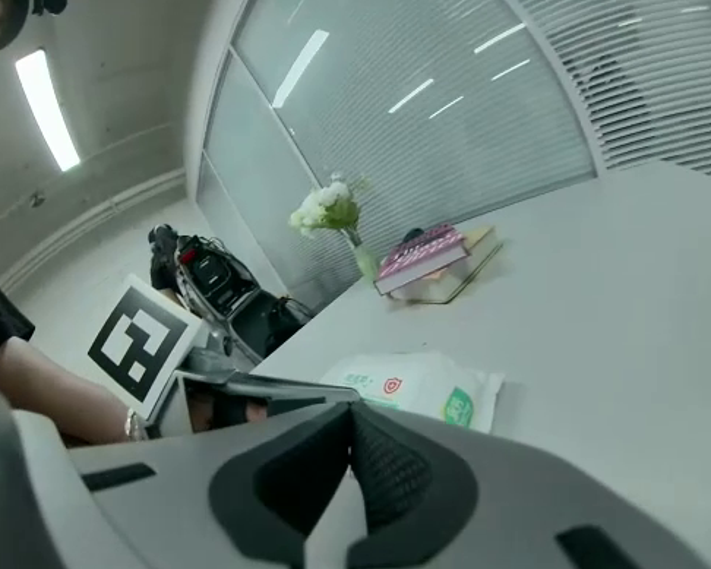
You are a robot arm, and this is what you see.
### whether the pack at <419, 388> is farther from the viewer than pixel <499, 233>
no

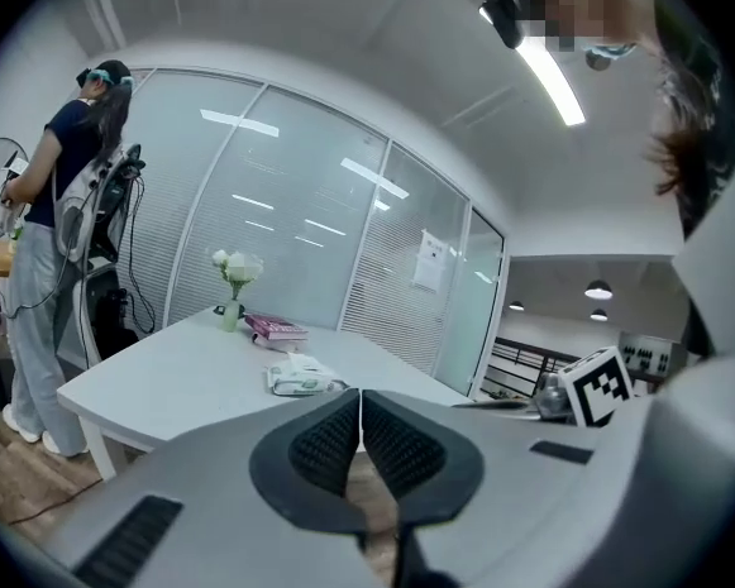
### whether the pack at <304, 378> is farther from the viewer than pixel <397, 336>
no

